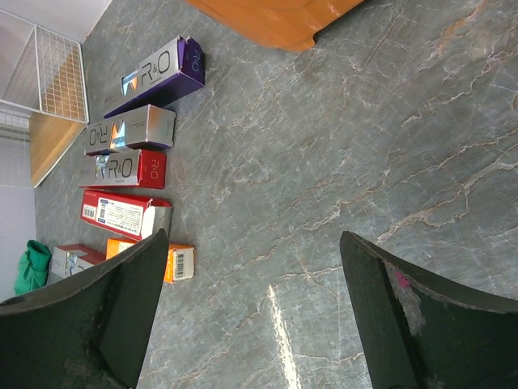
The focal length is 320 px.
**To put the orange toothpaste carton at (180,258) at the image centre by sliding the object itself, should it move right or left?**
right

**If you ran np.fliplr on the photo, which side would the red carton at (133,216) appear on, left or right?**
right

